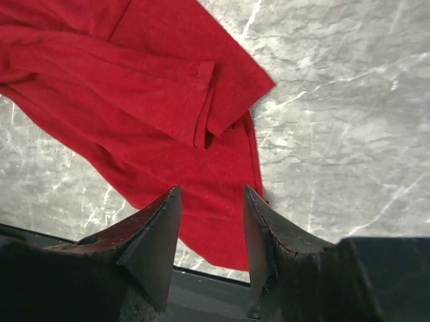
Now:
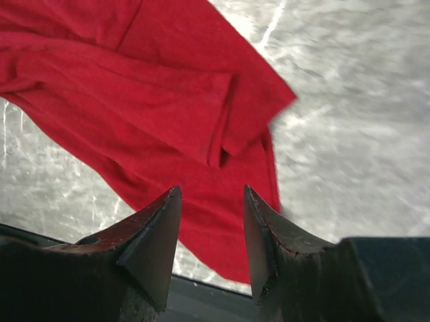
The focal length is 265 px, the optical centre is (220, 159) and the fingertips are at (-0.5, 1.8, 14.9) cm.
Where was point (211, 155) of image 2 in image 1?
[196, 136]
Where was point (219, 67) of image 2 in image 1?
[204, 57]
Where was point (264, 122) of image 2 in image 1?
[246, 107]
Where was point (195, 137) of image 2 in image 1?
[182, 120]
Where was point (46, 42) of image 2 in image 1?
[39, 34]
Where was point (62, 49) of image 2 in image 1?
[55, 41]
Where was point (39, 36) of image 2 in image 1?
[33, 29]
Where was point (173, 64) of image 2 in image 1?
[160, 53]
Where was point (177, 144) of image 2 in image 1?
[165, 127]
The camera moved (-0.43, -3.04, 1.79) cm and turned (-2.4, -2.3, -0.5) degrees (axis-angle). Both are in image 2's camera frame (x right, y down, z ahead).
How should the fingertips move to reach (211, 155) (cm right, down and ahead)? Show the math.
Match in image 1: (196, 136)
Lens distortion: small
With the camera's turn undone = (196, 136) rotated by (2.4, 2.3, 0.5) degrees = (207, 125)
Parallax in y = 125 - 155 = -30 px
Pixels from centre = 125 - 159 = -34 px
Depth = (focal length · move down - pixels from centre · move ahead) / parallax = (265 · (-3.04) - (-34) · 1.79) / (-30) = (-805.6 - (-60.86)) / (-30) = -744.74 / (-30) = 24.8 cm
Right of the camera = (x - centre x) · depth / focal length = (211 - 220) · 24.8 / 265 = -0.8 cm
Down from the camera = (y - centre y) · depth / focal length = (155 - 159) · 24.8 / 265 = -0.4 cm
Offset = (right, down, depth) - fingertips = (-0.8, -0.4, 24.8) - (-0.5, 1.8, 14.9) = (-0.3, -2.2, 9.9) cm
Between the fingers? no
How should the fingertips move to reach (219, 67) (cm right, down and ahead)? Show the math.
Match in image 1: (204, 57)
Lens distortion: small
With the camera's turn undone = (204, 57) rotated by (2.4, 2.3, 0.5) degrees = (215, 44)
Parallax in y = 44 - 67 = -23 px
Pixels from centre = 44 - 159 = -115 px
Depth = (focal length · move down - pixels from centre · move ahead) / parallax = (265 · (-3.04) - (-115) · 1.79) / (-23) = (-805.6 - (-205.85)) / (-23) = -599.75 / (-23) = 26.1 cm
Right of the camera = (x - centre x) · depth / focal length = (219 - 220) · 26.1 / 265 = -0.1 cm
Down from the camera = (y - centre y) · depth / focal length = (67 - 159) · 26.1 / 265 = -9.1 cm
Offset = (right, down, depth) - fingertips = (-0.1, -9.1, 26.1) - (-0.5, 1.8, 14.9) = (0.4, -10.9, 11.2) cm
Between the fingers? no
